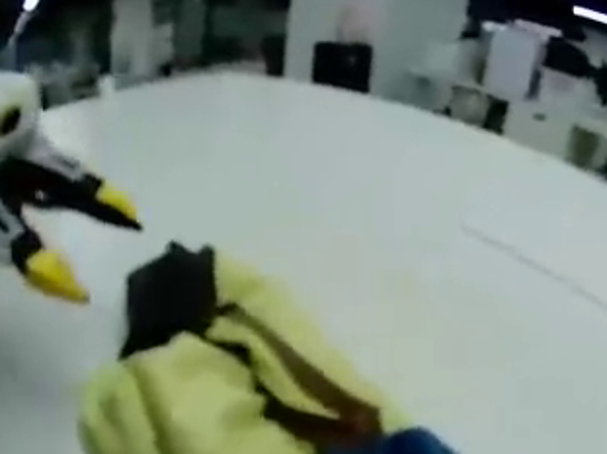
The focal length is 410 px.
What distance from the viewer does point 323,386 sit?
0.763ft

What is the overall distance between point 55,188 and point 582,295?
21.06 inches

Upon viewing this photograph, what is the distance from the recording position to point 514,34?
2030 mm

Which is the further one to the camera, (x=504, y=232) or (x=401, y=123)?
(x=401, y=123)

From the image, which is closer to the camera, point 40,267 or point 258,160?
point 40,267

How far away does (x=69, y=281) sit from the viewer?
0.242 metres

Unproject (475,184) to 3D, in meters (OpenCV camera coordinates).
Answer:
(0.289, -0.083, 0.660)

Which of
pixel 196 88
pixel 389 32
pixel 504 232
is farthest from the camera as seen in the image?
pixel 389 32

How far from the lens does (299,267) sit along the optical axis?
15.87 inches

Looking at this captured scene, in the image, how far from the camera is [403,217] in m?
0.516

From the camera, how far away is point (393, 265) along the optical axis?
1.354 feet

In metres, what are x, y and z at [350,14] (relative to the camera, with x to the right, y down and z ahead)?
(0.259, -1.546, 2.647)

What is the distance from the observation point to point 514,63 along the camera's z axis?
6.837ft

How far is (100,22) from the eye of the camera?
4680 millimetres

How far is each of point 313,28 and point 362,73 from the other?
0.643 m

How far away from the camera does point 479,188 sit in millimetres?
647

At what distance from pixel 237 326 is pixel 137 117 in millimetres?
966

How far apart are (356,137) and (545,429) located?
710mm

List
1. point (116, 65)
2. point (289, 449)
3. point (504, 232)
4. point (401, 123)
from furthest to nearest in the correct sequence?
1. point (116, 65)
2. point (401, 123)
3. point (504, 232)
4. point (289, 449)

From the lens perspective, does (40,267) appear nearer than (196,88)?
Yes

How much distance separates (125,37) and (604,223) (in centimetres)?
604.6

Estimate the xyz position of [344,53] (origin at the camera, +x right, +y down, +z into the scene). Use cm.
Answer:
(22.6, -118.3, 258.0)

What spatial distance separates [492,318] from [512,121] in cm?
217.6
